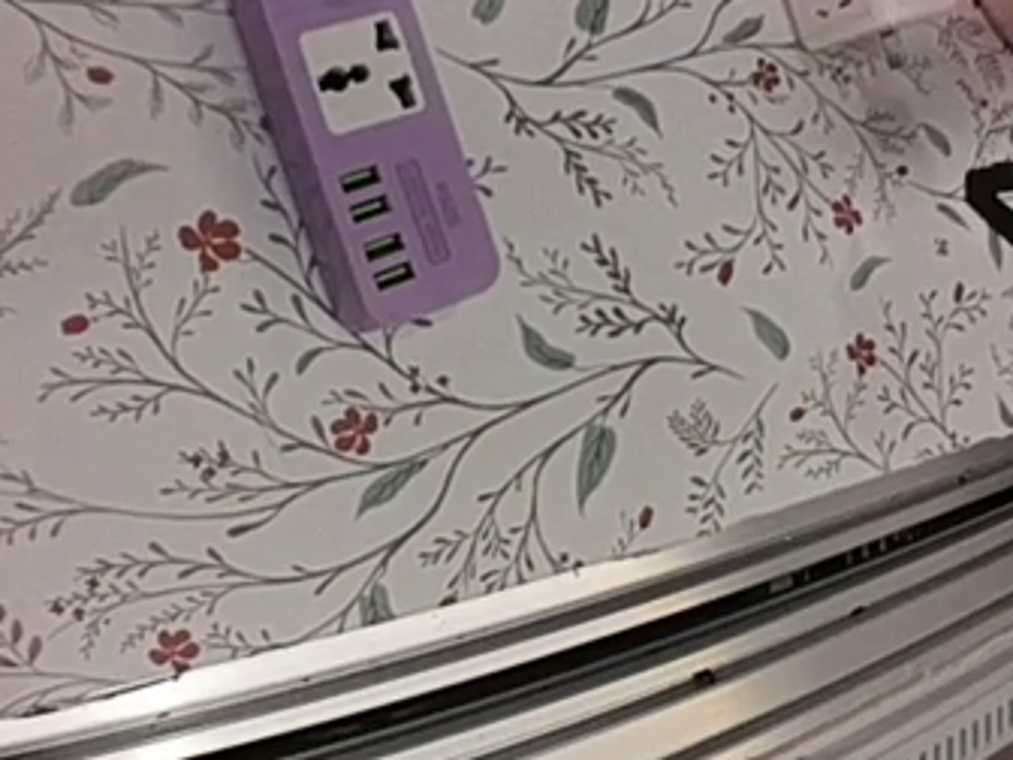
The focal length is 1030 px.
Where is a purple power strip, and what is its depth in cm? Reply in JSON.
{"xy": [336, 52], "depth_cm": 29.9}
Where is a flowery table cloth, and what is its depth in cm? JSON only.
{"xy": [22, 429], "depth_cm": 27.3}
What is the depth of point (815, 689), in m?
0.438
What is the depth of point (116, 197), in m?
0.290
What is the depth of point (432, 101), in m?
0.316
